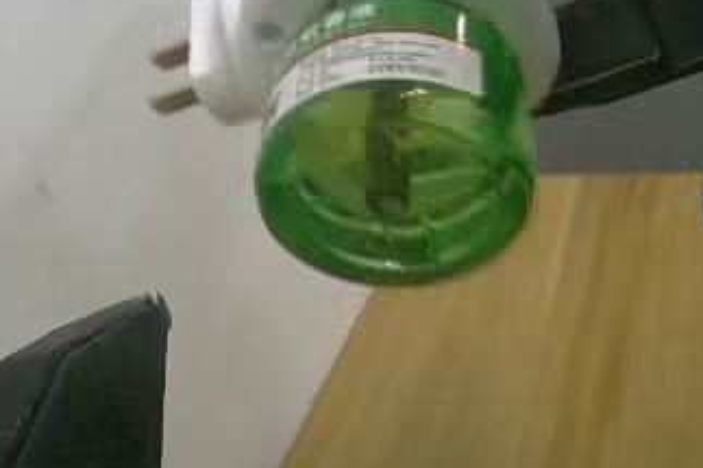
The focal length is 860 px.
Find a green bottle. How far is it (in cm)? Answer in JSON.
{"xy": [401, 170], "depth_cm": 12.7}
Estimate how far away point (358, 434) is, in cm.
37.0
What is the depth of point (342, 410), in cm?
38.4
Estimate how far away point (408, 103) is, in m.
0.12
